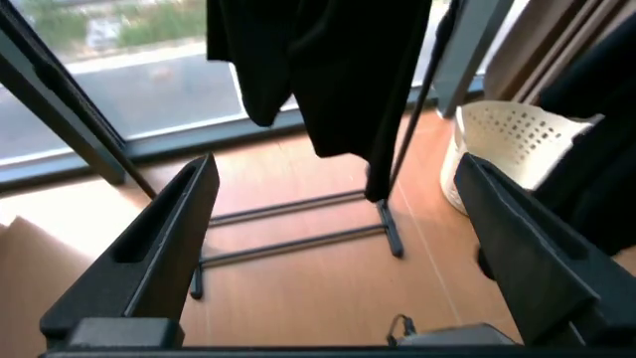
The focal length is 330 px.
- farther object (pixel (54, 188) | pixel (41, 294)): pixel (54, 188)
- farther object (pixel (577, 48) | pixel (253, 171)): pixel (253, 171)
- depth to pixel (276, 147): 1463 mm
